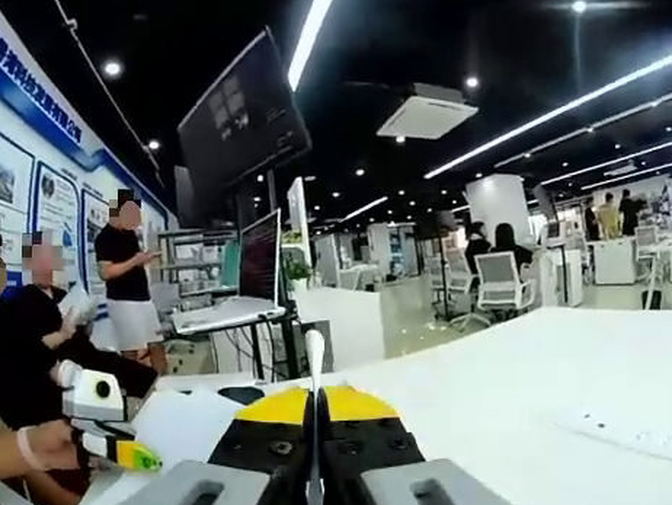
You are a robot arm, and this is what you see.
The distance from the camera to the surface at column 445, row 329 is 3.59 meters.
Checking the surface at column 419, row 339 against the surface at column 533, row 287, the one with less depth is the surface at column 533, row 287.
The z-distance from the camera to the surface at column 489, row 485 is 0.21 meters.
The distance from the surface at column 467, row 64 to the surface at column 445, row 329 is 3.08 meters.
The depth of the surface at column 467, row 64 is 2.52 meters.
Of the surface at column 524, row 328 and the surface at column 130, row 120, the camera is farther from the surface at column 130, row 120.
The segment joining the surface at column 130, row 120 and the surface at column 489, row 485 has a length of 3.89 meters.
